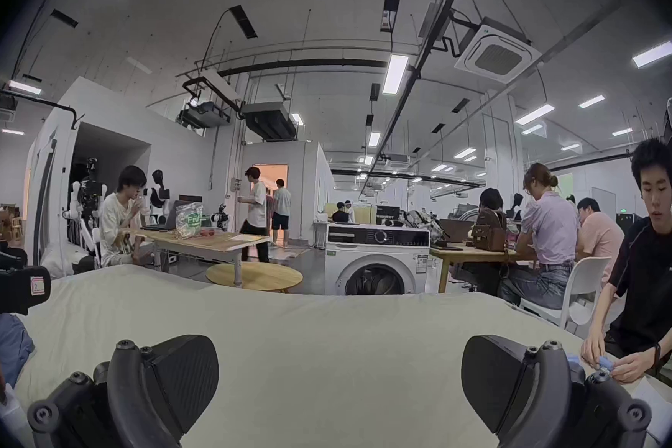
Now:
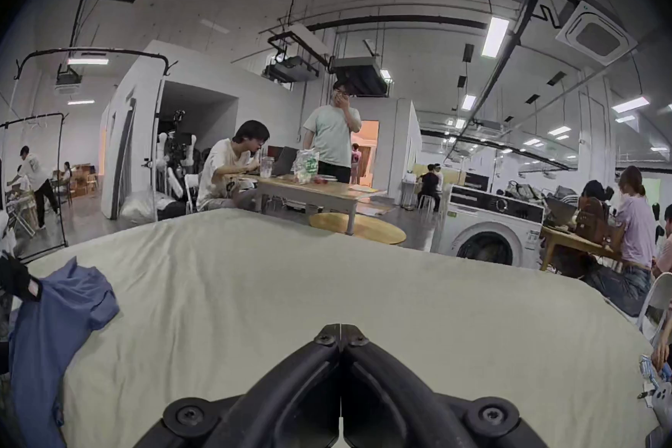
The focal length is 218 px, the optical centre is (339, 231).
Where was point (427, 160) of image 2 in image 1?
[340, 198]
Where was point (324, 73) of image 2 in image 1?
[235, 118]
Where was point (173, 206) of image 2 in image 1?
[86, 261]
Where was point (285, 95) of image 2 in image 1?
[197, 141]
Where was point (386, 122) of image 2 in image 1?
[294, 165]
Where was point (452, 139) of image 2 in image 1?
[364, 175]
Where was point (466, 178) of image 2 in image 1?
[378, 211]
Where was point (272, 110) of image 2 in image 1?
[184, 157]
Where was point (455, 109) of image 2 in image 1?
[365, 147]
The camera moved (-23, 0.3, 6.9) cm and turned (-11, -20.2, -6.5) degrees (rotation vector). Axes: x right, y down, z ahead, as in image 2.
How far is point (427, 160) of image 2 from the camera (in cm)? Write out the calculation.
Same point in image 1: (340, 198)
Lens distortion: too large to triangulate
Depth: about 687.7 cm
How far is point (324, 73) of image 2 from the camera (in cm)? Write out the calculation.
Same point in image 1: (235, 118)
Lens distortion: too large to triangulate
Depth: about 517.6 cm
